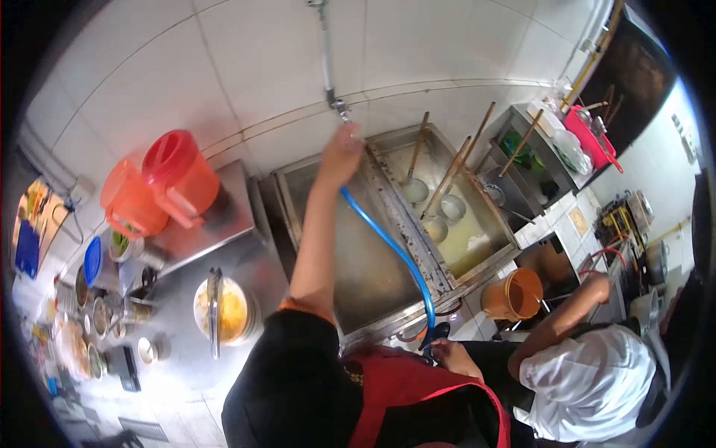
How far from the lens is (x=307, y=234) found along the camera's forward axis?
1.177 feet

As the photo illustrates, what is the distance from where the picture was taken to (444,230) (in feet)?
2.344

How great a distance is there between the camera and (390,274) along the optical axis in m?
0.663

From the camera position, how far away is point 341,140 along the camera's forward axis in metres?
0.362

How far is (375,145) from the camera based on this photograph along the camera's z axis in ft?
2.480

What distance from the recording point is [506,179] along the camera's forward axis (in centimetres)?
98.1

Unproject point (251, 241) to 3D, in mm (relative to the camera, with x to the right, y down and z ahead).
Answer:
(-305, 42, 596)

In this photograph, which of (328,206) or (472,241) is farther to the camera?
(472,241)

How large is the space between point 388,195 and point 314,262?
409 mm

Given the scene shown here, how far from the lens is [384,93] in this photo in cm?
67.2

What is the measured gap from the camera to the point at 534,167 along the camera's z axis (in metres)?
1.124

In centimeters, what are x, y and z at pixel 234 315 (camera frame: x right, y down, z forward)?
(-29.9, 21.3, 45.8)

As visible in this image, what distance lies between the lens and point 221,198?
1.766 ft

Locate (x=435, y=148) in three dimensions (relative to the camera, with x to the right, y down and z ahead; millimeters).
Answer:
(295, -306, 841)

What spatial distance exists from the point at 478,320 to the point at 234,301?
1443 millimetres

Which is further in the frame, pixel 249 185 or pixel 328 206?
pixel 249 185

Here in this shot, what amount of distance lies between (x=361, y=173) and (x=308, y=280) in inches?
18.77

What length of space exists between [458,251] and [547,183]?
1.040m

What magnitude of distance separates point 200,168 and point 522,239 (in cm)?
207.3

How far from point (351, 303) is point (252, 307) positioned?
1.126ft
